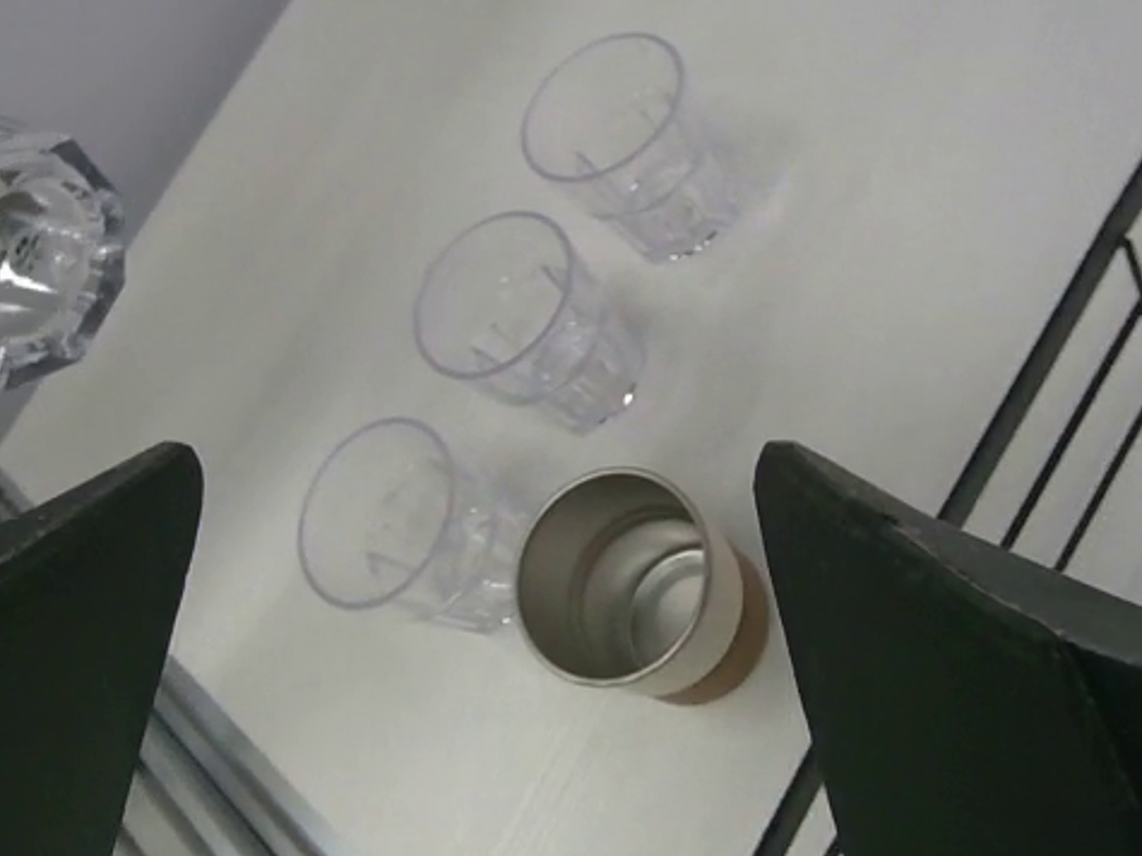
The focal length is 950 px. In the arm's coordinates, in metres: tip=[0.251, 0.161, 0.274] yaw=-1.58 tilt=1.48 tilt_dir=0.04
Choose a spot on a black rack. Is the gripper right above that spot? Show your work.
Black rack: at (1128, 207)
Where the gripper would land: (854, 737)
Error right in the picture ≈ 0.116 m
Error up in the picture ≈ 0.082 m
Picture right, in the arm's axes = (cos(yaw), sin(yaw)) = (cos(-1.58), sin(-1.58)) = (-0.009, -1.000)
Picture up, in the arm's axes = (-sin(yaw), cos(yaw)) = (1.000, -0.009)
Move = error right × picture right + error up × picture up = 0.116 × (-0.009, -1.000) + 0.082 × (1.000, -0.009) = (0.081, -0.117) m
New position = tip + move = (0.251, 0.161) + (0.081, -0.117) = (0.332, 0.044) m
Distance to move = √(0.081² + (-0.117)²) = 0.142 m
Lined up (within 0.02 m)? 0.142 ≥ 0.02, so no
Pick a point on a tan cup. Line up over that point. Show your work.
Tan cup: at (635, 602)
Where the gripper would land: (854, 737)
Error right in the picture ≈ -0.071 m
Error up in the picture ≈ 0.055 m
Picture right, in the arm's axes = (cos(yaw), sin(yaw)) = (cos(-1.58), sin(-1.58)) = (-0.009, -1.000)
Picture up, in the arm's axes = (-sin(yaw), cos(yaw)) = (1.000, -0.009)
Move = error right × picture right + error up × picture up = -0.071 × (-0.009, -1.000) + 0.055 × (1.000, -0.009) = (0.056, 0.071) m
New position = tip + move = (0.251, 0.161) + (0.056, 0.071) = (0.307, 0.232) m
Distance to move = √(0.056² + 0.071²) = 0.090 m
Lined up before moving (within 0.02 m)? 0.090 ≥ 0.02, so no
